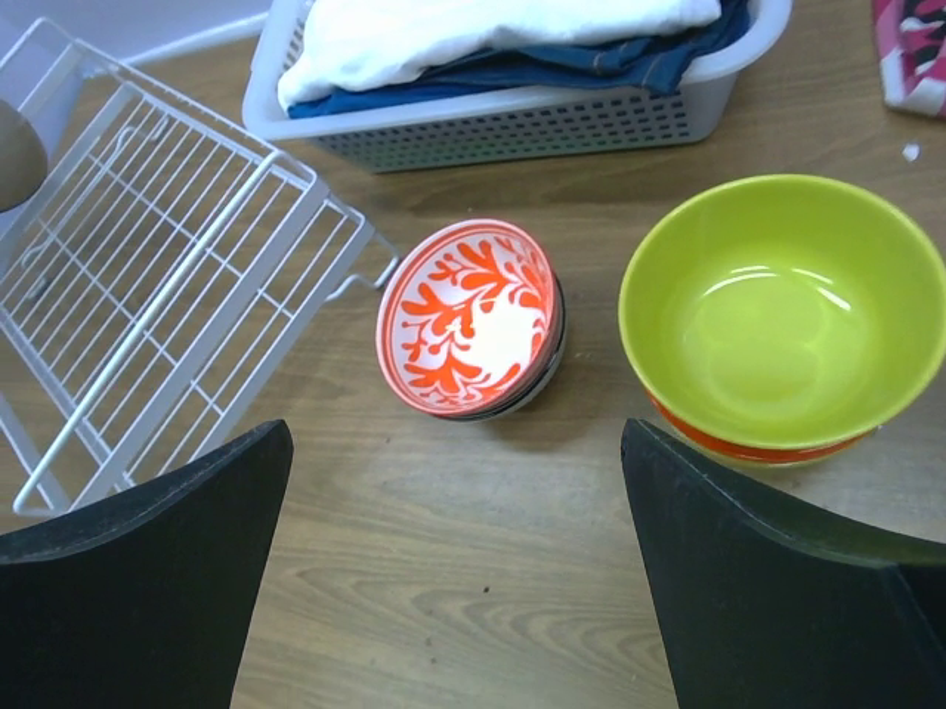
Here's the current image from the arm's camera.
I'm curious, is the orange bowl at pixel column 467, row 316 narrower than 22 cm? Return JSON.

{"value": true}

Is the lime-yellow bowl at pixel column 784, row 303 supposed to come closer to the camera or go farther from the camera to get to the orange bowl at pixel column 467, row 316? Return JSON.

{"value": "farther"}

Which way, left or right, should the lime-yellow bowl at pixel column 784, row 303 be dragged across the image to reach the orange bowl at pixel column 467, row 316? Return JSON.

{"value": "left"}

